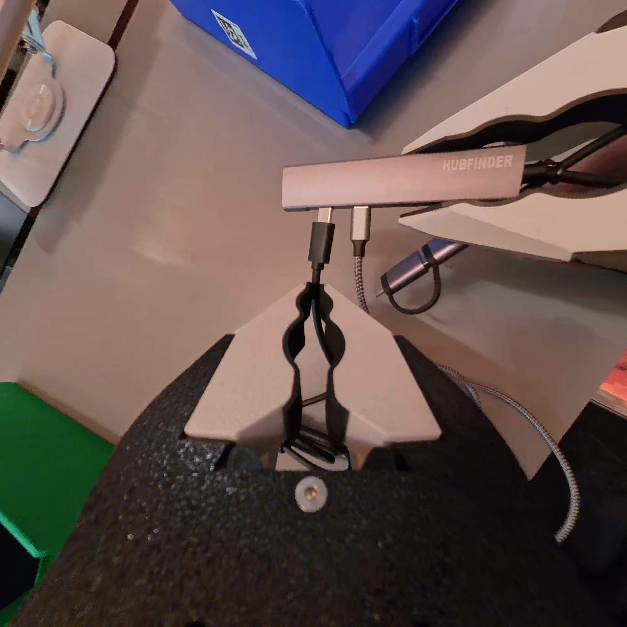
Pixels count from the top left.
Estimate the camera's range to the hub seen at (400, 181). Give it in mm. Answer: 117
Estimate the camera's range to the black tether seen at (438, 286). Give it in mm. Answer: 148
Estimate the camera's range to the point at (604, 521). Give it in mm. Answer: 201
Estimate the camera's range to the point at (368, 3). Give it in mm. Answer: 229
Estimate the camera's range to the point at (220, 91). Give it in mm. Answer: 273
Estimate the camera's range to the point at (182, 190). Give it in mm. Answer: 278
